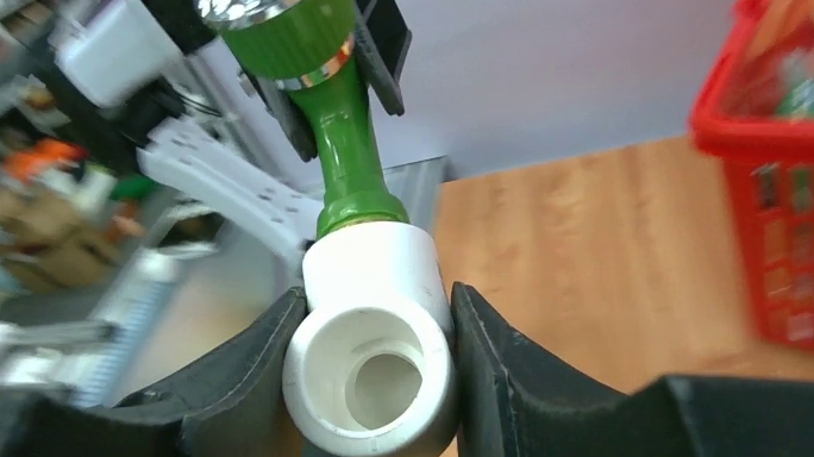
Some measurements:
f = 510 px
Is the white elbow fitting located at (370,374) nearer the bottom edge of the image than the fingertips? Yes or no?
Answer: Yes.
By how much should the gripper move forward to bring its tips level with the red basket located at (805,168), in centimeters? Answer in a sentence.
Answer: For the fingertips to be even with the red basket located at (805,168), the arm must advance 12.1 centimeters.
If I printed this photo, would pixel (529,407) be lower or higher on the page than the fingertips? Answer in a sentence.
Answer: Pixel (529,407) is lower in the photo.
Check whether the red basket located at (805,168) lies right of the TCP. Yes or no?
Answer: Yes.
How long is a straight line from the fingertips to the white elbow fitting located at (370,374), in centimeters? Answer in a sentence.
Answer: The white elbow fitting located at (370,374) sits 3.2 centimeters from the gripper's fingertips.
